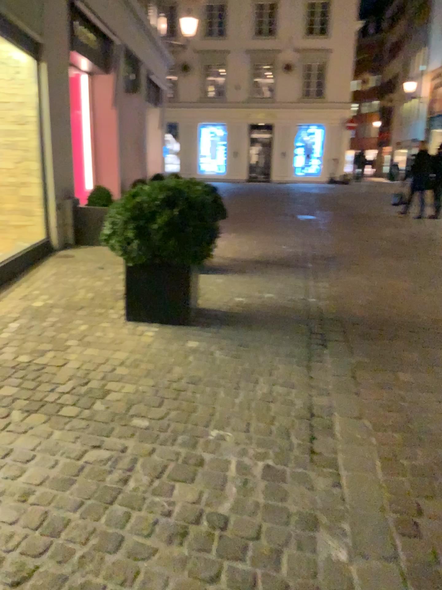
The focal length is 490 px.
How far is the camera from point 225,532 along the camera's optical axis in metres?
1.67

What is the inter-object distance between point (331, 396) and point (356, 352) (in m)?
0.67

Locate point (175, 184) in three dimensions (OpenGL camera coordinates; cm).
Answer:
(-33, 76, -359)

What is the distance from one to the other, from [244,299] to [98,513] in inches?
109

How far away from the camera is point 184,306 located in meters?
3.58

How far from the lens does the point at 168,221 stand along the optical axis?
3297 millimetres

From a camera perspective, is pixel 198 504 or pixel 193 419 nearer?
pixel 198 504

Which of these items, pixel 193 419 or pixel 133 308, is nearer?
pixel 193 419

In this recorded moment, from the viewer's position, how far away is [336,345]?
3.37 meters

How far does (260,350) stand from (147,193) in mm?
1342

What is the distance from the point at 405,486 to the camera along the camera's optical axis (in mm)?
1966

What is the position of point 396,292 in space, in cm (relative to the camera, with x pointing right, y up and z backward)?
(164, -4, -458)

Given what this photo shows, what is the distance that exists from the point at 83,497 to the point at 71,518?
103mm

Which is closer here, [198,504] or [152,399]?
[198,504]

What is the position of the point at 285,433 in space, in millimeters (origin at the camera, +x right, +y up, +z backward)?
(306, -677, -2301)

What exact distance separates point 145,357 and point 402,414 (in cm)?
151

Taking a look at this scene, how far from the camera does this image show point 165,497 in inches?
71.2

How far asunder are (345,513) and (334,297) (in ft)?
9.18

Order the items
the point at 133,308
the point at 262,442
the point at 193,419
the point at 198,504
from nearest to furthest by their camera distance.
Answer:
the point at 198,504
the point at 262,442
the point at 193,419
the point at 133,308

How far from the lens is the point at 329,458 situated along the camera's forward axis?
2.13m

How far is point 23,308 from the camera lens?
150 inches

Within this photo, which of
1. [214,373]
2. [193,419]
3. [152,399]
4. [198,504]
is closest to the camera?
[198,504]

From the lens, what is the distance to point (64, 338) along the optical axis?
3.24 m
